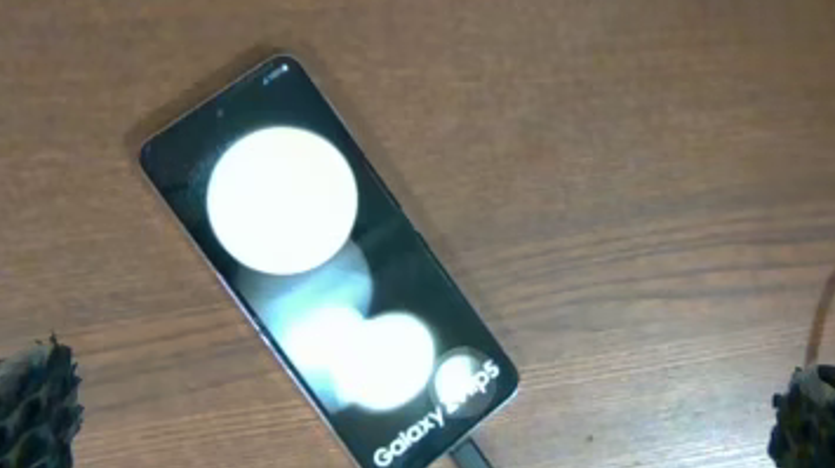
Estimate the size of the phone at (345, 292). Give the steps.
Actual size ≈ 16.3 cm
Edges: (209, 98), (453, 445)
Size in the image = √((453 − 209)² + (445 − 98)²) = 424 px
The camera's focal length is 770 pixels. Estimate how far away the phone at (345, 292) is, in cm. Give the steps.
Distance = focal length × actual size ÷ size in the image = 770 × 16.3 ÷ 424 = 29.6 cm
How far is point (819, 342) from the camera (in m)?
0.344
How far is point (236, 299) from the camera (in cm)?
29.0
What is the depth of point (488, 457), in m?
0.307
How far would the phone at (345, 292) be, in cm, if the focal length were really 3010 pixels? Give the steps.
Distance = focal length × actual size ÷ size in the image = 3010 × 16.3 ÷ 424 = 115.7 cm
